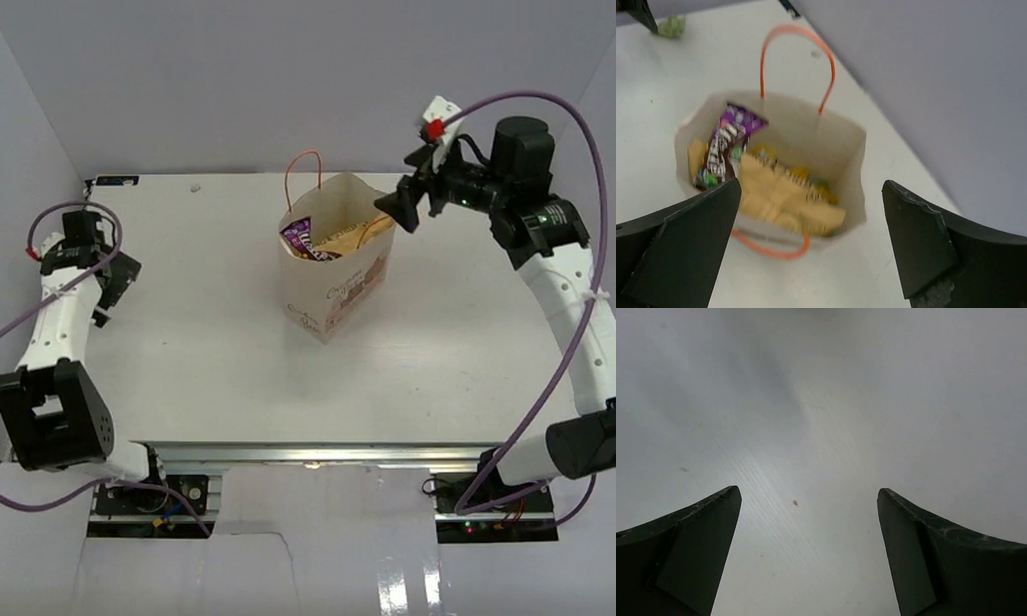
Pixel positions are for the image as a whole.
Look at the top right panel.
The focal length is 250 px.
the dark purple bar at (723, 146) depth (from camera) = 291 millimeters
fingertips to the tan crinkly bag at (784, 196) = 166 millimeters
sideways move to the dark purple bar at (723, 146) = 107 millimeters to the left
